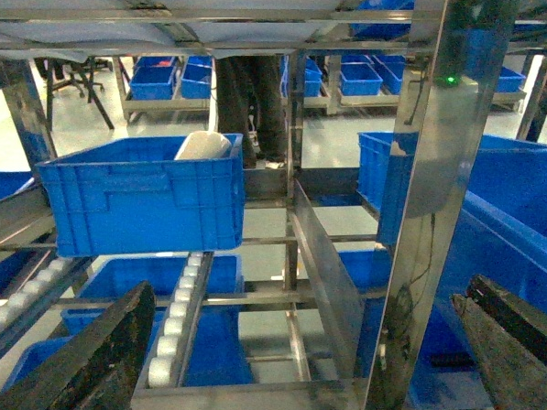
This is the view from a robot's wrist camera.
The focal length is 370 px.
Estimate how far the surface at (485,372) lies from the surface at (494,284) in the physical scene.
2.4 cm.
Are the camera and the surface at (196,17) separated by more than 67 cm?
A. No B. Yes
A
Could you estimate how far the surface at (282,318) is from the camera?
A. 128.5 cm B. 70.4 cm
A
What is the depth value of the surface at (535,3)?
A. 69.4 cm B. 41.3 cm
B
